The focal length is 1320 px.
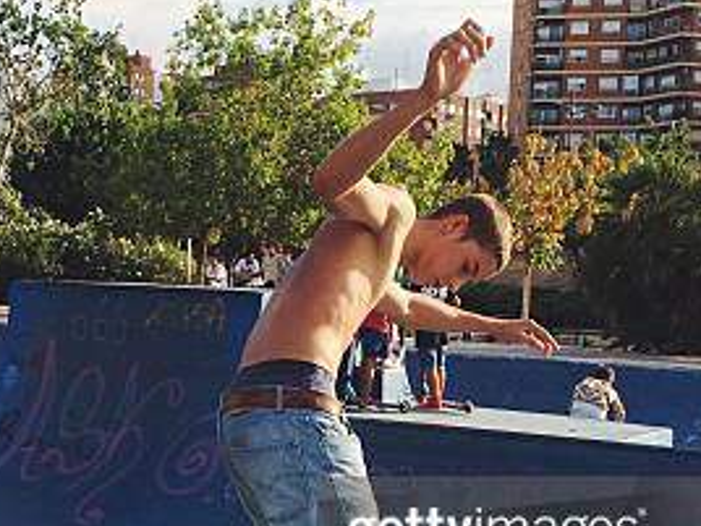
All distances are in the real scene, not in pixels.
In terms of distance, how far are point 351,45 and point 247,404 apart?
99.9 feet

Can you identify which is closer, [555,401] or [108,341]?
[108,341]

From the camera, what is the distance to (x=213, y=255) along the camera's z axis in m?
41.0

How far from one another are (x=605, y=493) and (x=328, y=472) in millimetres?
2890

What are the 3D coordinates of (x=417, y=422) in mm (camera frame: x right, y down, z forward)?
(322, 776, 6488)

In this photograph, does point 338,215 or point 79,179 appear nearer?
point 338,215

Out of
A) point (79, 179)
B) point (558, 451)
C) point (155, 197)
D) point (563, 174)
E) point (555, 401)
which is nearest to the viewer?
point (558, 451)

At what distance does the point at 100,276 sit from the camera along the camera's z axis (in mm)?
33974

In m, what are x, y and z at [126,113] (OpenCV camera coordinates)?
(-5.80, -3.89, 34.36)

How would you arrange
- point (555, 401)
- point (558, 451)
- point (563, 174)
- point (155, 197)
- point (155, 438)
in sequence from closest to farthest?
1. point (558, 451)
2. point (155, 438)
3. point (555, 401)
4. point (155, 197)
5. point (563, 174)

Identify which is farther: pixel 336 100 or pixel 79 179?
pixel 79 179

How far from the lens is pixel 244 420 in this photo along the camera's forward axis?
2.99 m

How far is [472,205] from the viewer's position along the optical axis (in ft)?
10.5

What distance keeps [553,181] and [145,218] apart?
38.3ft

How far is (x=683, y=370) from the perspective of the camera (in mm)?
14259

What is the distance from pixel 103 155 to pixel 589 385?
1455 inches

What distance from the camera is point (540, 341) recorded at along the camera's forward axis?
3.79 metres

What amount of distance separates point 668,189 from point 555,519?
72.0ft

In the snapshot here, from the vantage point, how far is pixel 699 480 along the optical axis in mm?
5356

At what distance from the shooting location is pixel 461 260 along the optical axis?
3144 millimetres

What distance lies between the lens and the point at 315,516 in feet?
9.41

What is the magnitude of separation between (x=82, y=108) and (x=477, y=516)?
2941cm

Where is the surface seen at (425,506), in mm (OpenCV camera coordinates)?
(360, 1175, 6420)
